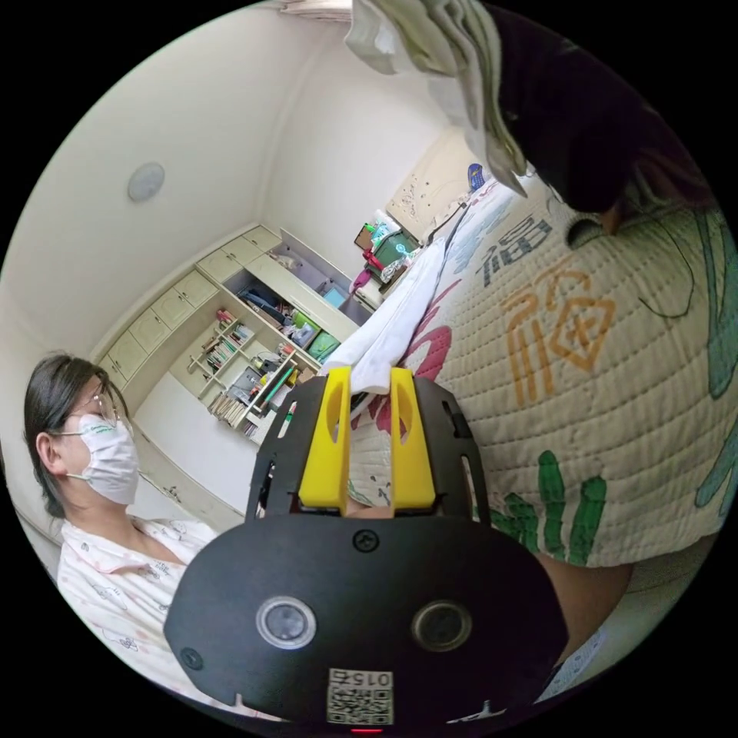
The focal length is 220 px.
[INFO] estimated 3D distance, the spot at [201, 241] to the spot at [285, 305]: 7.1 feet
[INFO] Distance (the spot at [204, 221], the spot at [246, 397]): 10.6 feet
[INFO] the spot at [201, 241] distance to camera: 9.4 feet
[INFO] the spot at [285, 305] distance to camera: 12.8 feet
